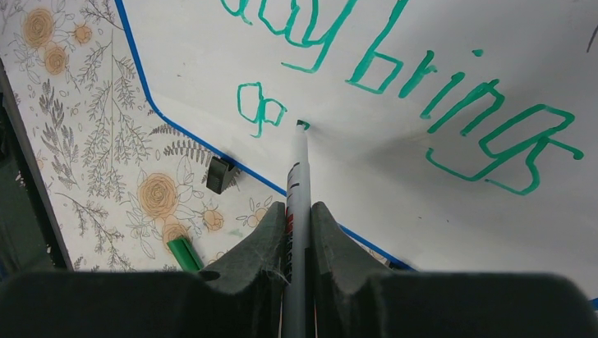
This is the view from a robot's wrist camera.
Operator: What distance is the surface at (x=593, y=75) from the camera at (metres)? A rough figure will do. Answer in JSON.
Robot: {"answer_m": 0.10}
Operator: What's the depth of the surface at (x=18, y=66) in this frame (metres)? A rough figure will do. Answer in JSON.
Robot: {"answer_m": 0.36}
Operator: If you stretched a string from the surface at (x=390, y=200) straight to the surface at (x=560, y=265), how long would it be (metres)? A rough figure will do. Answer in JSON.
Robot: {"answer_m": 0.08}
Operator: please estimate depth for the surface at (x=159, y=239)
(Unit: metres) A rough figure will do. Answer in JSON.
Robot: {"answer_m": 0.31}
